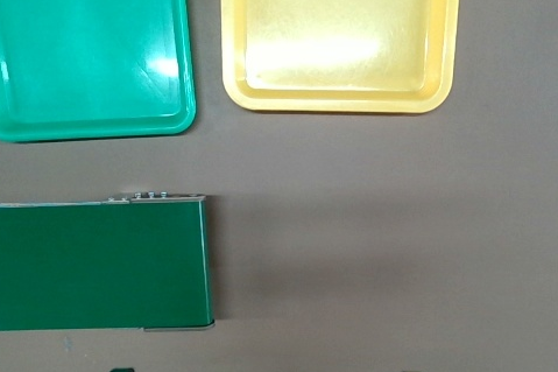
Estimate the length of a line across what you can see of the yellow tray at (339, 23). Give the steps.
True size ≈ 26.5 cm
Opposite edges: (223, 25), (456, 25)
Size in the image = 456 - 223 = 233 px
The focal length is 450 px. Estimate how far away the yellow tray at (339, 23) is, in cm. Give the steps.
Distance from the camera = focal length × true size / size in the image = 450 × 26.5 / 233 = 51.2 cm
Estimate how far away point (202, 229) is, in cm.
51.5
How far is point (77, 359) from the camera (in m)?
0.612
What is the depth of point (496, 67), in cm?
53.8
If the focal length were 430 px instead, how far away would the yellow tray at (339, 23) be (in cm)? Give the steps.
Distance from the camera = focal length × true size / size in the image = 430 × 26.5 / 233 = 48.9 cm
